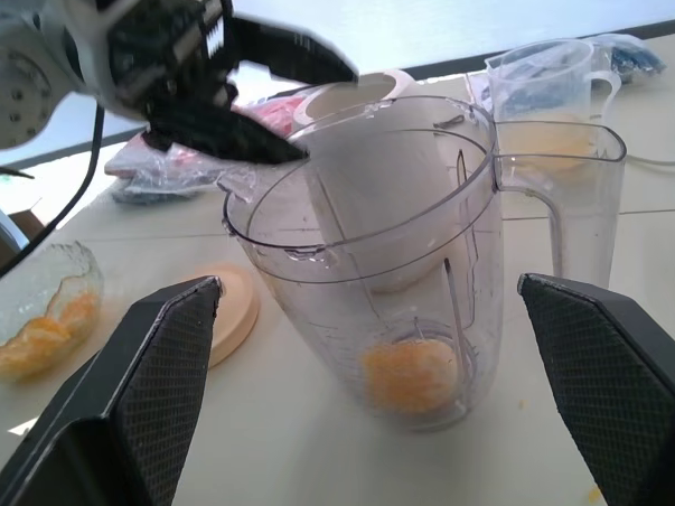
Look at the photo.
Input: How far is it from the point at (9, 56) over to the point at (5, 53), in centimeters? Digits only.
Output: 0.2
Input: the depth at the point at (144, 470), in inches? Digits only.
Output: 2.4
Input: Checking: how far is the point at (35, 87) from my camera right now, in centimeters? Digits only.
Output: 24.5
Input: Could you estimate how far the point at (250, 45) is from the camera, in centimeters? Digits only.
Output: 22.5
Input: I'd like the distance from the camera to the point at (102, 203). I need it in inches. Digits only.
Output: 28.9
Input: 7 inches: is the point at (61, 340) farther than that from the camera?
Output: Yes.
